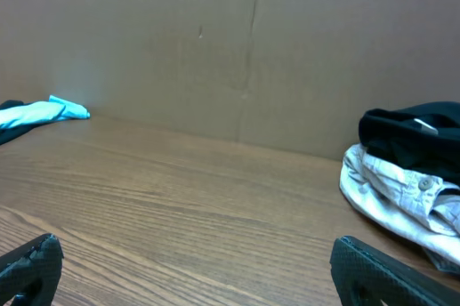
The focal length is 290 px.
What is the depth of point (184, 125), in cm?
68.0
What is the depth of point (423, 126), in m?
0.35
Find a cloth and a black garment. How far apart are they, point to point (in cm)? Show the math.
Cloth: at (387, 190), depth ≈ 38.3 cm
Black garment: at (444, 155), depth ≈ 33.2 cm
Difference across the image ≈ 5.9 cm
Depth difference = 38.3 - 33.2 = 5.1 cm
Distance = √(difference across the image² + depth difference²) = √(5.9² + 5.1²) = 7.8 cm
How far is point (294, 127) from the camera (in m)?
0.59
